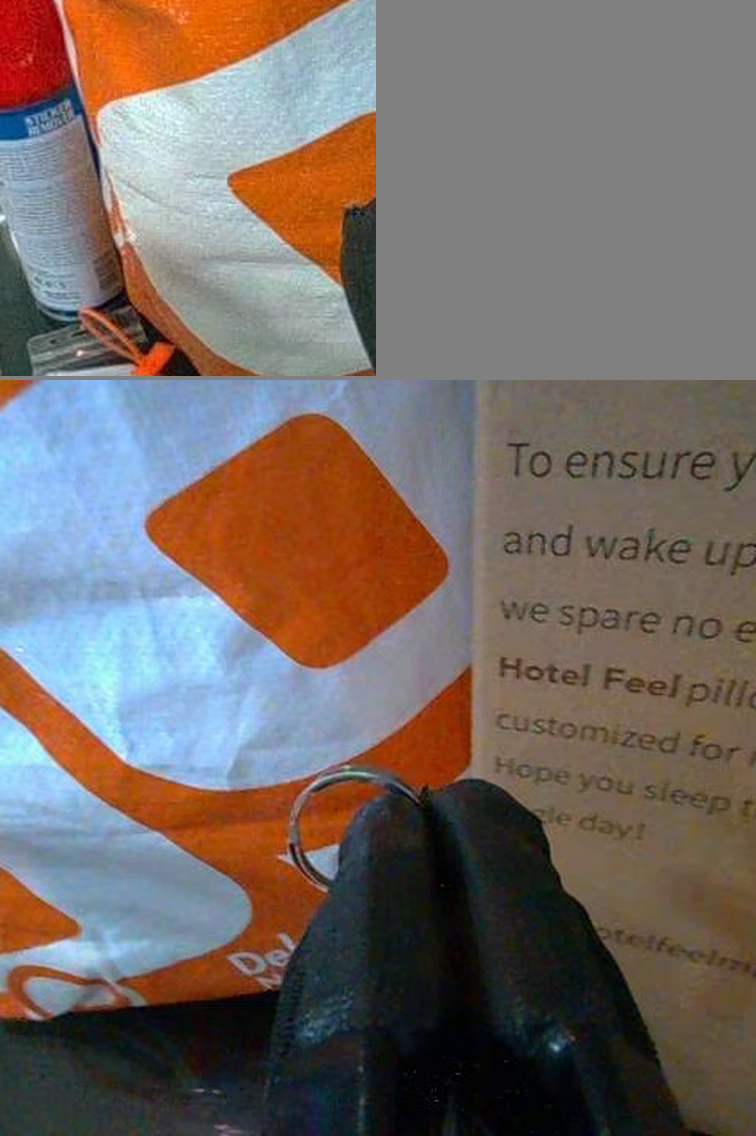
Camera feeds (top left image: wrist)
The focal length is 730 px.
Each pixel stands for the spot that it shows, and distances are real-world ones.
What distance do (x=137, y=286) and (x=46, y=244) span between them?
0.282 feet

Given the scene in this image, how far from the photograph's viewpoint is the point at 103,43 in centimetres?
20.1

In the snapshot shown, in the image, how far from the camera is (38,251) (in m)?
0.337

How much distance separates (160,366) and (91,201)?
0.083 m

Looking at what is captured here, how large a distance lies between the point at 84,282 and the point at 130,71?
165 mm

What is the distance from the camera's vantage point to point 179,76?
0.190 metres

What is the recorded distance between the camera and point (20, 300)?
0.423m

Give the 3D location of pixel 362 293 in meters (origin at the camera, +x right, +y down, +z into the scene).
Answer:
(0.023, 0.014, 0.104)

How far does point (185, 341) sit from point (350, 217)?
0.527 ft

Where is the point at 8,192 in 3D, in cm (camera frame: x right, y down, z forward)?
(-8.1, 0.2, 31.9)

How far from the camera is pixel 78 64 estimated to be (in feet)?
0.721

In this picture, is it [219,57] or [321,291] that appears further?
[321,291]

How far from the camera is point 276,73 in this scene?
182 mm

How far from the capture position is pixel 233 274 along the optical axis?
0.224 meters

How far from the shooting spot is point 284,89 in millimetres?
184

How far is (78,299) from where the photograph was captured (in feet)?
1.145

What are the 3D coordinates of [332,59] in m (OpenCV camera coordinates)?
(0.034, -0.031, 0.180)

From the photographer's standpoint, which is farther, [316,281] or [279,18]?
[316,281]

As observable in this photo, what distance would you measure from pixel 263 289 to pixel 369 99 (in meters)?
0.068

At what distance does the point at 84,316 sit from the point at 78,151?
94 mm
